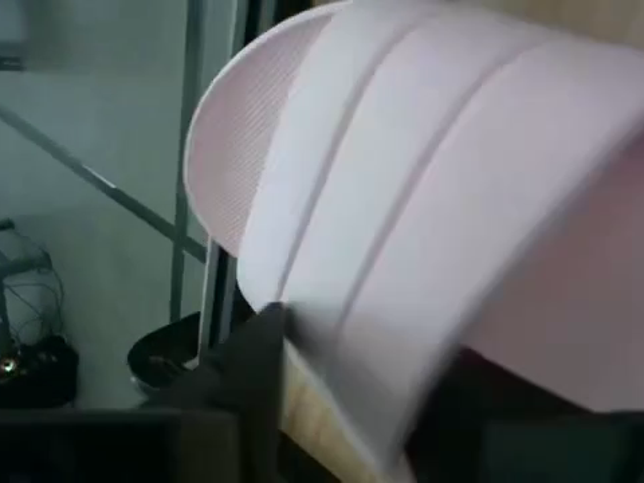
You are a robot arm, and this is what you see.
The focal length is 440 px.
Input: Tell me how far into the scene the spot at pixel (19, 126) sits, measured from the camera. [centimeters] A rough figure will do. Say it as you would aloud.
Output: two hundred thirty-seven centimetres
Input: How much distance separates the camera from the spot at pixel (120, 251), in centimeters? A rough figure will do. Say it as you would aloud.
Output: two hundred two centimetres
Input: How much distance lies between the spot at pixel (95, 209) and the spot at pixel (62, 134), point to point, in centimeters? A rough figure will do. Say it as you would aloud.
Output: forty-two centimetres
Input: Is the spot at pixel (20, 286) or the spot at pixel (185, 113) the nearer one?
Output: the spot at pixel (185, 113)
